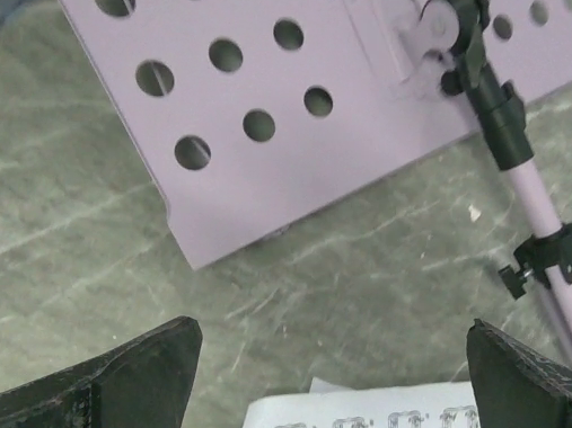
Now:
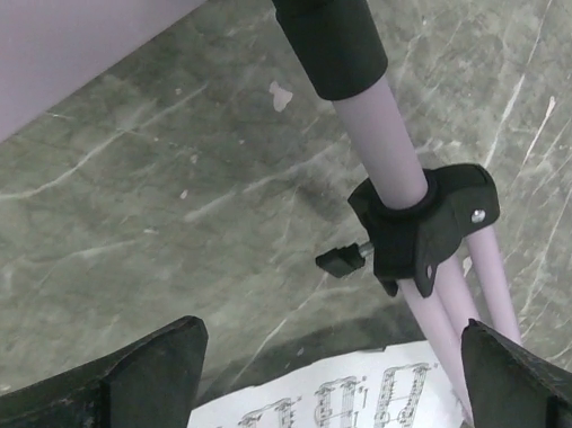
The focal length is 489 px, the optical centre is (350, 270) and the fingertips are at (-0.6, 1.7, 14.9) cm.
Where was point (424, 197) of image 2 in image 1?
[559, 230]
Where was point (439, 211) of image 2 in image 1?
[569, 235]
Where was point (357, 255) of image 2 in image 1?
[522, 275]
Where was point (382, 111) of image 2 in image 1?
[530, 179]
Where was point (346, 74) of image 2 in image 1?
[507, 154]
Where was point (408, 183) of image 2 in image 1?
[548, 220]
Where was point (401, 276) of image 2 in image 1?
[548, 266]
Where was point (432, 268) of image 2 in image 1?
[570, 270]
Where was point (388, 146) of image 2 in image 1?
[534, 200]
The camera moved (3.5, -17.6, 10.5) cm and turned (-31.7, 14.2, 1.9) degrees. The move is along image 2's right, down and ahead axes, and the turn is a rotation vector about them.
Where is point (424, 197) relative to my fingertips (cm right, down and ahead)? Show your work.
In image 1: (559, 230)
Lens distortion: small
With the camera's turn undone = (559, 230) rotated by (31.7, -14.2, -1.9) degrees = (448, -81)
Parallax in y = -81 - 197 = -278 px
Pixels from centre = -81 - 270 = -351 px
Depth = (focal length * move down - pixels from centre * move ahead) / parallax = (489 * (-17.6) - (-351) * 10.5) / (-278) = (-8606.4 - (-3685.5)) / (-278) = -4920.9 / (-278) = 17.7 cm
Right of the camera = (x - centre x) * depth / focal length = (424 - 350) * 17.7 / 489 = 2.7 cm
Down from the camera = (y - centre y) * depth / focal length = (197 - 270) * 17.7 / 489 = -2.6 cm
Offset = (right, down, depth) - fingertips = (2.7, -2.6, 17.7) - (-0.6, 1.7, 14.9) = (3.3, -4.3, 2.8) cm
Between the fingers? no
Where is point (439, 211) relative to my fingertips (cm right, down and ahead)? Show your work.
In image 1: (569, 235)
Lens distortion: small
With the camera's turn undone = (569, 235) rotated by (31.7, -14.2, -1.9) degrees = (458, -73)
Parallax in y = -73 - 211 = -284 px
Pixels from centre = -73 - 270 = -343 px
Depth = (focal length * move down - pixels from centre * move ahead) / parallax = (489 * (-17.6) - (-343) * 10.5) / (-284) = (-8606.4 - (-3601.5)) / (-284) = -5004.9 / (-284) = 17.6 cm
Right of the camera = (x - centre x) * depth / focal length = (439 - 350) * 17.6 / 489 = 3.2 cm
Down from the camera = (y - centre y) * depth / focal length = (211 - 270) * 17.6 / 489 = -2.1 cm
Offset = (right, down, depth) - fingertips = (3.2, -2.1, 17.6) - (-0.6, 1.7, 14.9) = (3.8, -3.8, 2.7) cm
Between the fingers? no
